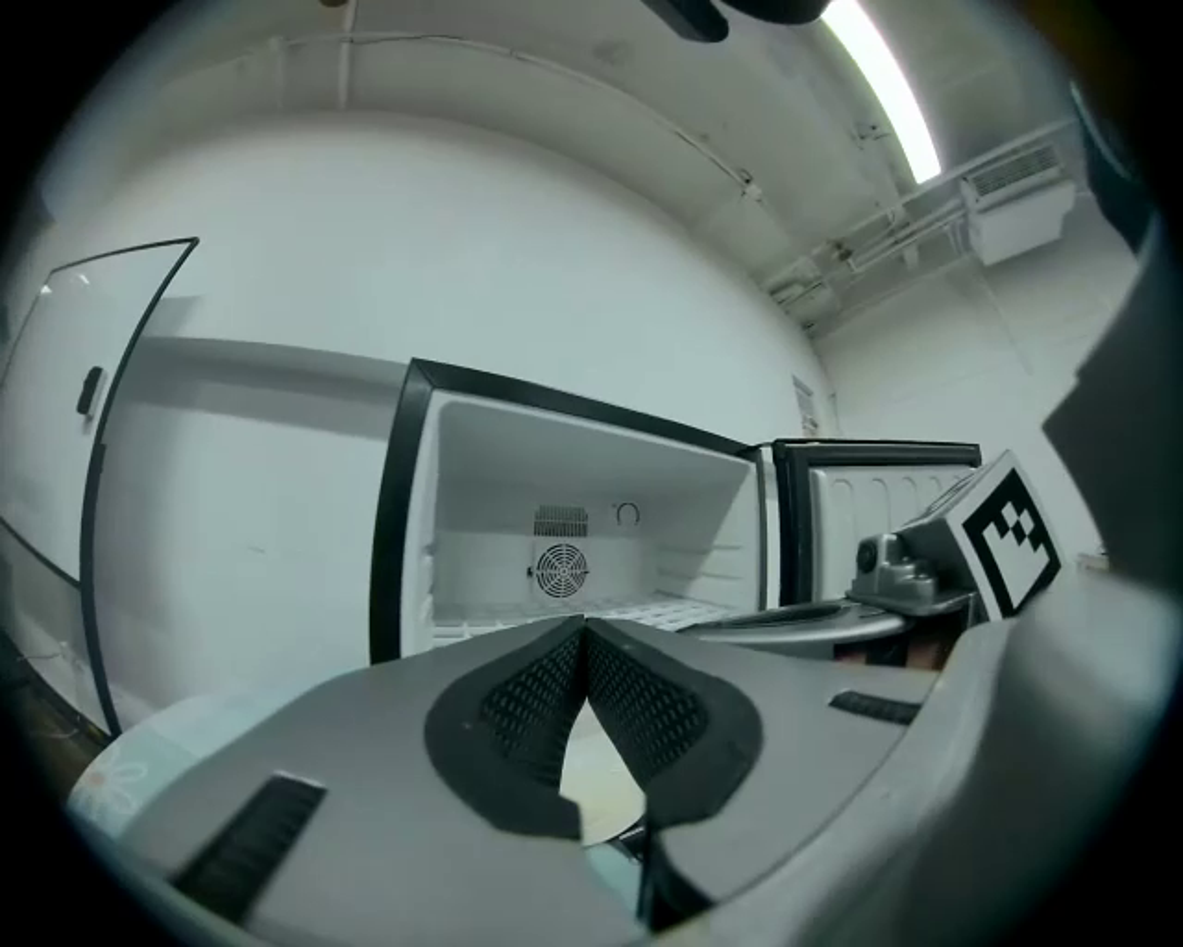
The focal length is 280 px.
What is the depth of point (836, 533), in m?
0.269
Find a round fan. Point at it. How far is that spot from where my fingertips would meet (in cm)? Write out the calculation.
Where the fingertips would meet: pixel (611, 602), depth: about 11.0 cm
Round fan: pixel (559, 572), depth: about 39.5 cm
Forward = object depth - fingertip depth = 39.5 - 11.0 = 28.5 cm
Right of the fingertips: about -5.7 cm
Down from the fingertips: about 9.1 cm
Straight-line distance = sqrt(forward^2 + right^2 + down^2) = sqrt(28.5^2 + (-5.7)^2 + 9.1^2) = 30.5 cm
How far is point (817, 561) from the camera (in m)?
0.265
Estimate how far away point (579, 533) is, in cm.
43.0
